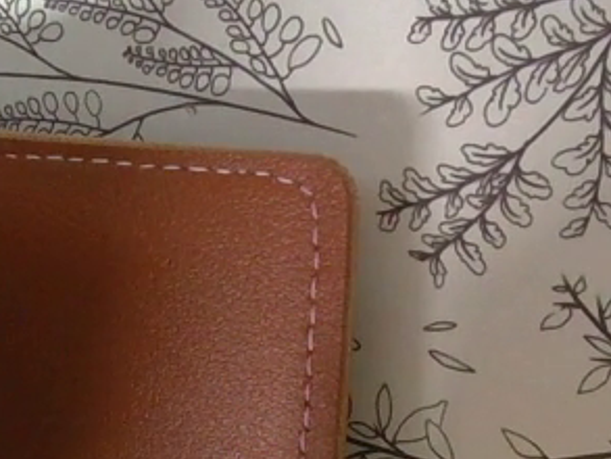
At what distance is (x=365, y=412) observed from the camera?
0.331 ft

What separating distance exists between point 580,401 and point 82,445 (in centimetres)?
6.2

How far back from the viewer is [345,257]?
0.300 feet

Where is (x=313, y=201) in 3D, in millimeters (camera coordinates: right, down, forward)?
(1, -3, 92)

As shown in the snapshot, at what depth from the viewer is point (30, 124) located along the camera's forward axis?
11.1 cm

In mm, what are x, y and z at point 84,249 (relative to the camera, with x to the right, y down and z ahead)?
(-26, 2, 100)

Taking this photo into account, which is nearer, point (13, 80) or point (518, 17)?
point (518, 17)

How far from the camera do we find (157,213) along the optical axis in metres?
0.097

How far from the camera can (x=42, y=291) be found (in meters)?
0.102

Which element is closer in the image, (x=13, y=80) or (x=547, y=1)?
(x=547, y=1)

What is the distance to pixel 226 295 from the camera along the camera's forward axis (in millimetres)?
96

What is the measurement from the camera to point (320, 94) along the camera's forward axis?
0.098 m

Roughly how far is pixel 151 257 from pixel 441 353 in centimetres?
3.6

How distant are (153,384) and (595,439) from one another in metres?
0.053

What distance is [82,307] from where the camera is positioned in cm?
10.1

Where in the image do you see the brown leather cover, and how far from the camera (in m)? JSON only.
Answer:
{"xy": [117, 403], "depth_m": 0.101}
